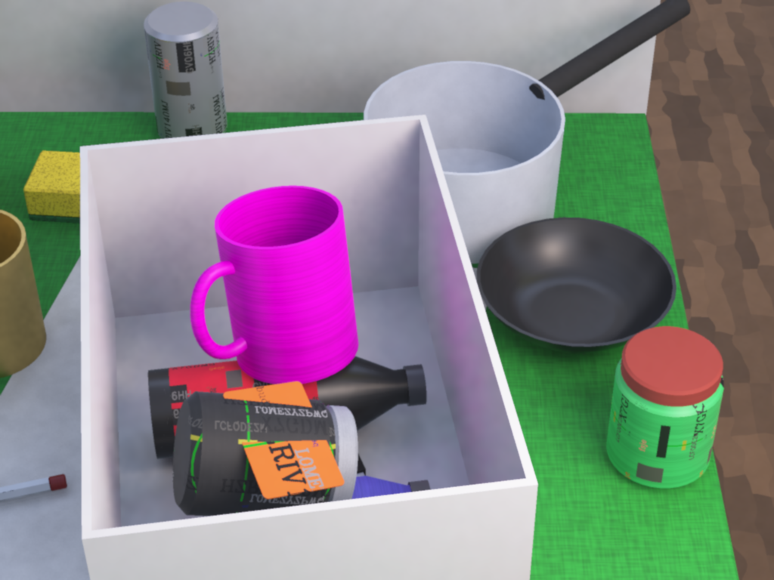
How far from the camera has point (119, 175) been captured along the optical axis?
115.9 cm

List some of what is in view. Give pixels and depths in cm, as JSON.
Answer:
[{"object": "can", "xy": [186, 70], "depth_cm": 137.1}, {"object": "mug", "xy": [282, 285], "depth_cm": 104.0}]

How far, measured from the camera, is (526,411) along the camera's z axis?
117.0 centimetres

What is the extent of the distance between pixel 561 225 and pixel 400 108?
0.19 m

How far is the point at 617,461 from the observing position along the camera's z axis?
111.3 centimetres

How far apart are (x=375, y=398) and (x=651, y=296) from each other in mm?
266

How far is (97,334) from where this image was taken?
1.05m

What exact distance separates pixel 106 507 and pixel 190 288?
0.30 metres

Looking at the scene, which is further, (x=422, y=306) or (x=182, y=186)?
(x=422, y=306)

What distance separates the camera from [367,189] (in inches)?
47.37

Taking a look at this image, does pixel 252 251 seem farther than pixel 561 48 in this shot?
No

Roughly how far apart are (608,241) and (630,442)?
243mm

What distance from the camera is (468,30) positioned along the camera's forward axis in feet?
4.84

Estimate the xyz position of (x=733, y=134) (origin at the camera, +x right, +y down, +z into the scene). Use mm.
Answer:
(647, -290, 2877)

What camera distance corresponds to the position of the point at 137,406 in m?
1.17

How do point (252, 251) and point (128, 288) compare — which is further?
point (128, 288)

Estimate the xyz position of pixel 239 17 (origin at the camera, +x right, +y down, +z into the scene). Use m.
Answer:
(-0.140, -0.260, 1.468)

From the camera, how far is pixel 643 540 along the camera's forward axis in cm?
107.4
